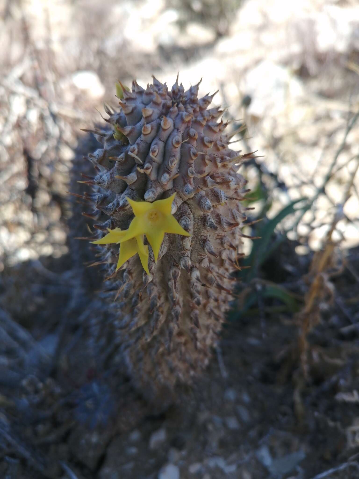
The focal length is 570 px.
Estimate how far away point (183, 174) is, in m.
0.188
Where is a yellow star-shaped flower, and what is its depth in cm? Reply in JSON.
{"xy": [152, 223], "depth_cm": 17.5}
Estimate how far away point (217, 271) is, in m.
0.208
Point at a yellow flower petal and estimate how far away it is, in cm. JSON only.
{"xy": [126, 252], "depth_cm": 17.9}
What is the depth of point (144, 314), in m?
0.219
